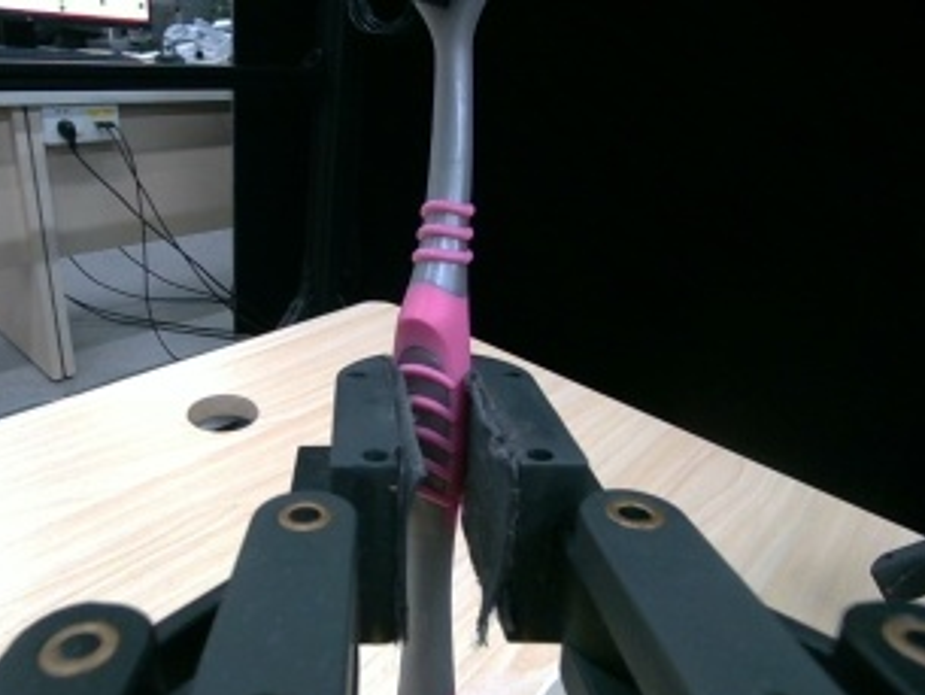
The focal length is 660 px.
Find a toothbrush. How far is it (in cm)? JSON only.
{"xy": [432, 338], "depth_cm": 9.8}
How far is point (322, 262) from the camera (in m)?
1.41
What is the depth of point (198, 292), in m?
2.08
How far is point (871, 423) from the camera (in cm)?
68.1
